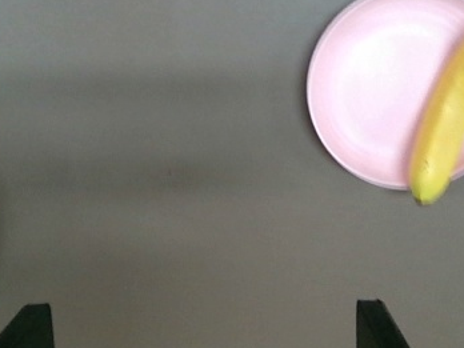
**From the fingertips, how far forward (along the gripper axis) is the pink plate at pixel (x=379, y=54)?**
35.3 cm or so.

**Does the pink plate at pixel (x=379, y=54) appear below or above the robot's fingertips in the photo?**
In the photo, the pink plate at pixel (x=379, y=54) is above the robot's fingertips.

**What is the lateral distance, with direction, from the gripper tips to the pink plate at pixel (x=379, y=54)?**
Best guess: 15.1 cm right.

